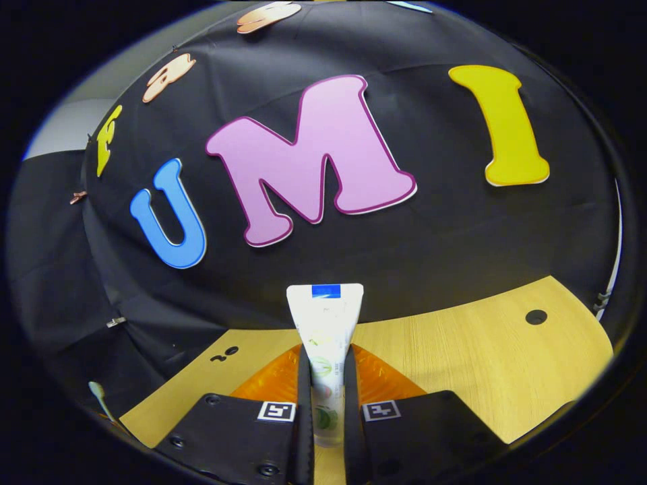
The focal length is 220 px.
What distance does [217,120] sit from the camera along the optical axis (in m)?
0.372

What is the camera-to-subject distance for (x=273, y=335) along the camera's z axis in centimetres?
65.0

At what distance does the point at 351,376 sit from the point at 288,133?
0.420 m

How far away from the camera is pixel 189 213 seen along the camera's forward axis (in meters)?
0.474

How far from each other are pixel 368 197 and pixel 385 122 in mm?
166

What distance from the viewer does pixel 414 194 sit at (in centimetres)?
35.9

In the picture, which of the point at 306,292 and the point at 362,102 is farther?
the point at 362,102

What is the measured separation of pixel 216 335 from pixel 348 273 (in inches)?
24.97

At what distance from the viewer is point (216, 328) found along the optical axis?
0.698m

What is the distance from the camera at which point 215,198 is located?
445 mm

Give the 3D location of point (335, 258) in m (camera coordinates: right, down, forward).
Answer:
(0.026, 0.038, 0.448)

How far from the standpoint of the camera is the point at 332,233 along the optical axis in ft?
1.395

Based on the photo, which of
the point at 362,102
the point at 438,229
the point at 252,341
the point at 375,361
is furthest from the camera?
the point at 252,341

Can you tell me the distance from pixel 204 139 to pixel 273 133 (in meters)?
0.185

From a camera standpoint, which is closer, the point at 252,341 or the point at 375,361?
the point at 375,361

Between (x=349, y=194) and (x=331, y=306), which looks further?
(x=349, y=194)

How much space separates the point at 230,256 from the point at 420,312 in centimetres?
50.4

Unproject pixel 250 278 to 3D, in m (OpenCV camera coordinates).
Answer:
(-0.189, 0.105, 0.529)

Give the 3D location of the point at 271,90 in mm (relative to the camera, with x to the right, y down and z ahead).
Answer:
(-105, -353, 326)

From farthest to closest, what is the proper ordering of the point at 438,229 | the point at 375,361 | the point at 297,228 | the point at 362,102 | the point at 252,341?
1. the point at 252,341
2. the point at 297,228
3. the point at 438,229
4. the point at 362,102
5. the point at 375,361

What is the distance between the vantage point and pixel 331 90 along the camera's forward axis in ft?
1.013

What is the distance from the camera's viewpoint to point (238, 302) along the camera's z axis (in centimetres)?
60.9

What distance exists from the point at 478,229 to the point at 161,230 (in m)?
0.804
